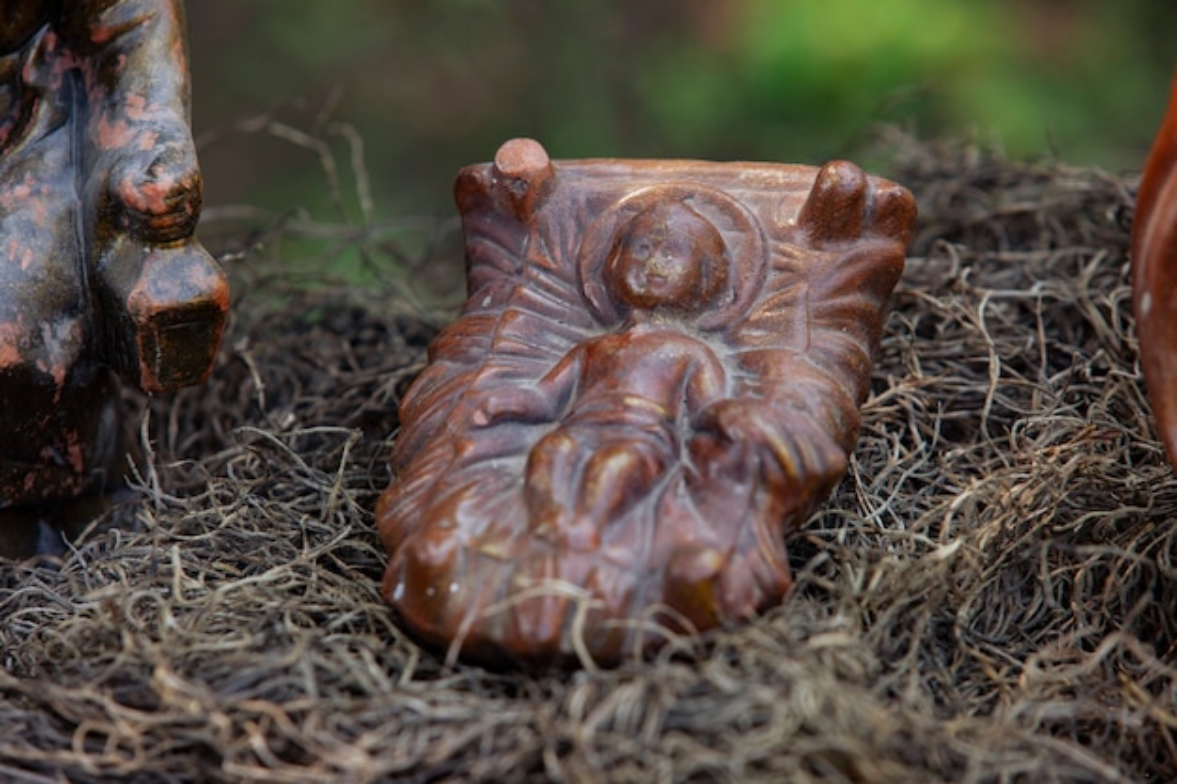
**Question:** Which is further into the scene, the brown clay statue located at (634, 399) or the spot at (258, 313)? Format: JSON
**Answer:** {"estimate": "spot at (258, 313)"}

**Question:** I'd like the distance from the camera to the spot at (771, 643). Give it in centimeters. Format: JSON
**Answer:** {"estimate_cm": 43.7}

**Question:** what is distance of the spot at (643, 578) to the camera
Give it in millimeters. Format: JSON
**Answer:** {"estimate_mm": 446}

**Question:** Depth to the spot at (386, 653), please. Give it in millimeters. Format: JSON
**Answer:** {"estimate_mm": 457}

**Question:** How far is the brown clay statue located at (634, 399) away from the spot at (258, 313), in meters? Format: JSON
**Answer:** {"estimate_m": 0.190}

